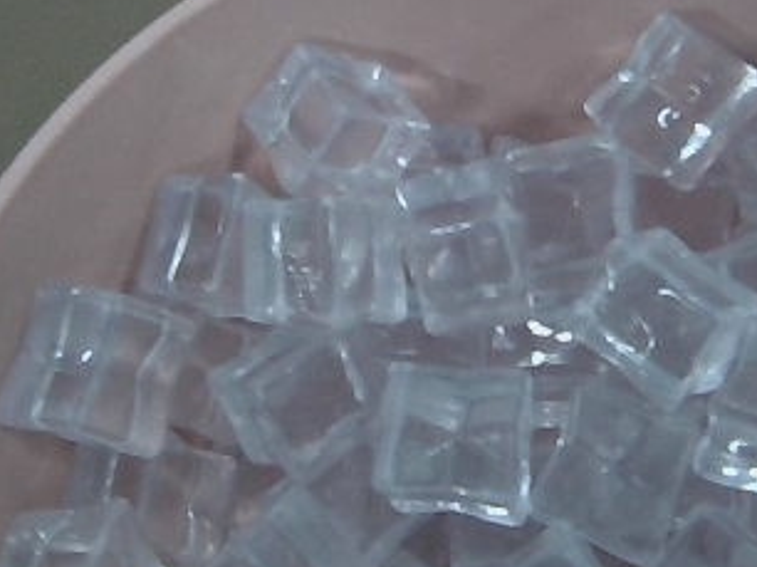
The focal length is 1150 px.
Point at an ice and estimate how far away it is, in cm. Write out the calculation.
Pixel: (684, 97)
Edge pixels: (633, 154), (721, 46)
Apparent size = sqrt((721 - 633)**2 + (154 - 46)**2) = 139 px
True size ~ 2.4 cm
Depth = focal length * true size / apparent size = 1150 * 2.4 / 139 = 19.9 cm
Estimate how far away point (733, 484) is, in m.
0.183
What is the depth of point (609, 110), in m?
0.207
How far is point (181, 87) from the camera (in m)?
0.195
